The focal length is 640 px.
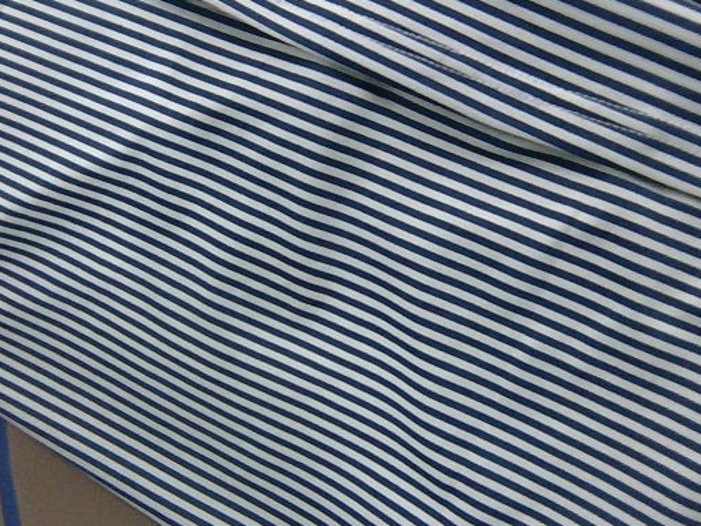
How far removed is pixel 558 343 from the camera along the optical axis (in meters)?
0.251

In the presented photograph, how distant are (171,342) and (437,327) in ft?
0.404

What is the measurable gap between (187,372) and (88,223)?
8.5cm

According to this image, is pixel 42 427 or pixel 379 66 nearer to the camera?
pixel 379 66

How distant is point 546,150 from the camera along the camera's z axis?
0.805 ft

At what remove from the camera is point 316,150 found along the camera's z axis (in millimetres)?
265

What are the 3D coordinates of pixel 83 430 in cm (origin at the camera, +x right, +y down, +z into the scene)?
(-13.2, 8.3, 31.1)

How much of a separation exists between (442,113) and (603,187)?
6.7 centimetres

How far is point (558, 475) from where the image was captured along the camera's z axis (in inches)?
10.13

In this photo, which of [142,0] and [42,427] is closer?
[142,0]

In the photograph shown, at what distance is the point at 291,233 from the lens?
27.1 cm

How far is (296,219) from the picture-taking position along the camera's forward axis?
27.0 cm

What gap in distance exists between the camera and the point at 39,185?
299mm

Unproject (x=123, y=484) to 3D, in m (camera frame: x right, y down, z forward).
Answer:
(-0.111, 0.108, 0.309)

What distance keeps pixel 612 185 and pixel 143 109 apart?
201 millimetres

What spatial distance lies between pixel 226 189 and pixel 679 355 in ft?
0.636

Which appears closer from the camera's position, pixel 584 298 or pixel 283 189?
pixel 584 298

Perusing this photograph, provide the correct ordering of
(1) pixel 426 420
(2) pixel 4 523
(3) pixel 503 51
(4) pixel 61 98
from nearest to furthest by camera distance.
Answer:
(3) pixel 503 51 → (1) pixel 426 420 → (4) pixel 61 98 → (2) pixel 4 523

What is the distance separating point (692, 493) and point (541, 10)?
192mm

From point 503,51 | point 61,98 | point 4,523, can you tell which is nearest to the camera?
point 503,51

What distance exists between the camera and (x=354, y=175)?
0.265 meters

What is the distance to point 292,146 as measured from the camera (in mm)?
267

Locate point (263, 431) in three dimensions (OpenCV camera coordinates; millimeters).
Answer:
(-40, 77, 290)
